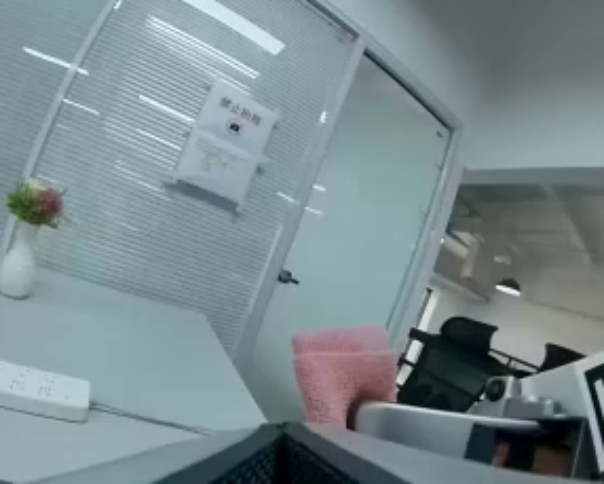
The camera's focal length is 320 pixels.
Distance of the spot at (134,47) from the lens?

It's about 1.172m away.

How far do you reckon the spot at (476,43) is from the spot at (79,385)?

Roughly 3.280m.

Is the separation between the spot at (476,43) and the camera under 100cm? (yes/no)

no

